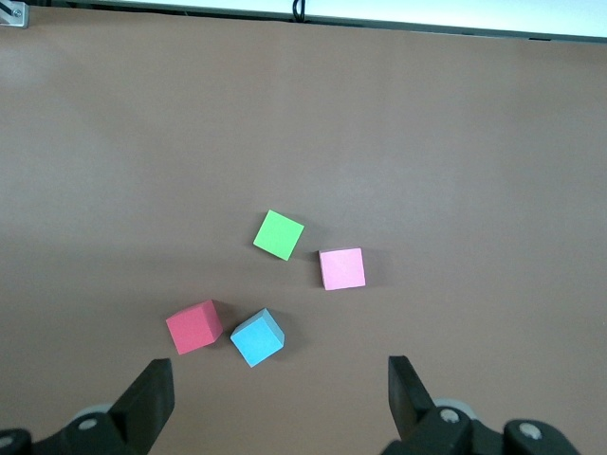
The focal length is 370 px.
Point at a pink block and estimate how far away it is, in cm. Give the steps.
Location: (194, 327)
Edges: (172, 335), (218, 318)
Apparent size = √((218 - 172)² + (335 - 318)²) = 49 px
Actual size ≈ 7.5 cm
Distance = focal length × actual size / apparent size = 370 × 7.5 / 49 = 56.6 cm
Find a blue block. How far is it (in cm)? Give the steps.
Location: (258, 336)
Edges: (240, 350), (277, 325)
Apparent size = √((277 - 240)² + (350 - 325)²) = 45 px
Actual size ≈ 7.0 cm
Distance = focal length × actual size / apparent size = 370 × 7.0 / 45 = 57.6 cm
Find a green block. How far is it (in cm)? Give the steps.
Location: (279, 232)
Edges: (261, 226), (295, 244)
Apparent size = √((295 - 261)² + (244 - 226)²) = 38 px
Actual size ≈ 6.0 cm
Distance = focal length × actual size / apparent size = 370 × 6.0 / 38 = 58.4 cm
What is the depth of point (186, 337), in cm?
56.7
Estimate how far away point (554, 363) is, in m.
0.62
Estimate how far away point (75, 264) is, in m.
0.63
